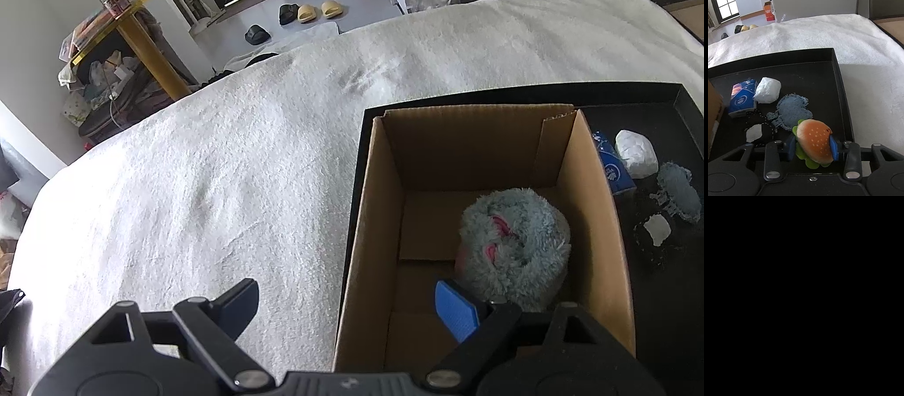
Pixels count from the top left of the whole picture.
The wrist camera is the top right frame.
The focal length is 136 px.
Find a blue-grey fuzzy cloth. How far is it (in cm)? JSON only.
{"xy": [791, 112], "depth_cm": 17.9}
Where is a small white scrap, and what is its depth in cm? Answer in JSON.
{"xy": [754, 133], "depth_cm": 15.9}
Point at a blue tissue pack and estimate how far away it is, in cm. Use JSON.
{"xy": [742, 96], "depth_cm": 19.2}
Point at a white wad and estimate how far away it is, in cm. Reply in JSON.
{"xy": [768, 90], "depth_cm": 18.7}
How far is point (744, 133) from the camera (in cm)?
17.2
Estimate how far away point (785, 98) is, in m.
0.196
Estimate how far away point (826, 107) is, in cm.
19.3
